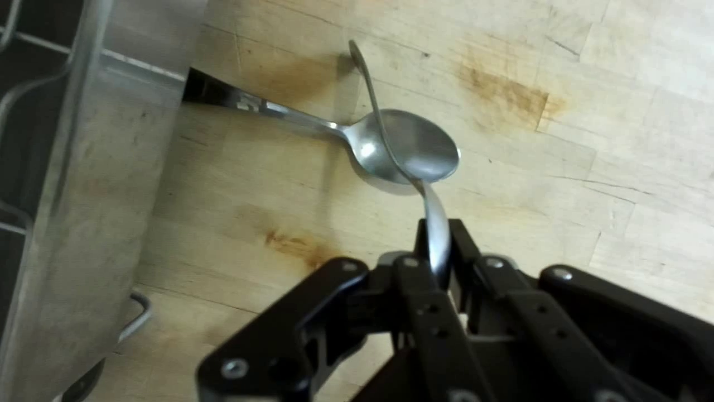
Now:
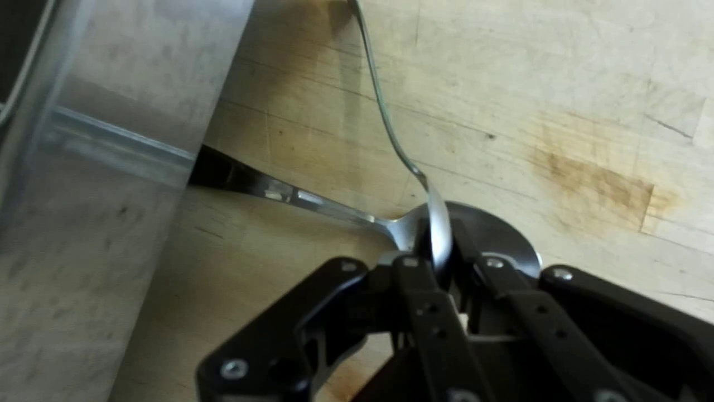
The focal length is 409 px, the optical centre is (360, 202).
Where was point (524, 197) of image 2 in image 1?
[451, 105]
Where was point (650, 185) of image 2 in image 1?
[546, 94]
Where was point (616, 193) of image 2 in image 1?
[520, 101]
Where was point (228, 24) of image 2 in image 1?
out of view
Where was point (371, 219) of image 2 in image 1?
[331, 125]
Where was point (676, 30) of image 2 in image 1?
out of view
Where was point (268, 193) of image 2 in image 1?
[239, 105]
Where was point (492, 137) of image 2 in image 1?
[427, 55]
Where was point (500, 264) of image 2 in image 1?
on the gripper
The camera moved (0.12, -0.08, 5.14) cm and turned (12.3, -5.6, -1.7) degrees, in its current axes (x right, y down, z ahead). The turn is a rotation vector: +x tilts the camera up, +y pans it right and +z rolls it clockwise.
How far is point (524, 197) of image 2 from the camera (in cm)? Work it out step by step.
Same point in image 1: (451, 105)
Lens distortion: small
Corrected for the turn = (451, 105) rotated by (-12.3, 5.6, 1.7) degrees = (493, 197)
Shift in x = 493 - 524 = -31 px
Pixels from centre = 493 - 360 = 133 px
Depth = (focal length * move right - pixels from centre * move ahead) / shift = (409 * 0.12 - 133 * 5.14) / (-31) = (49.08 - 683.62) / (-31) = -634.54 / (-31) = 20.5 cm
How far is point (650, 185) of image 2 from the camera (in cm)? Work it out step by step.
Same point in image 1: (546, 94)
Lens distortion: small
Corrected for the turn = (546, 94) rotated by (-12.3, 5.6, 1.7) degrees = (592, 187)
Shift in x = 592 - 650 = -58 px
Pixels from centre = 592 - 360 = 232 px
Depth = (focal length * move right - pixels from centre * move ahead) / shift = (409 * 0.12 - 232 * 5.14) / (-58) = (49.08 - 1192.48) / (-58) = -1143.4 / (-58) = 19.7 cm
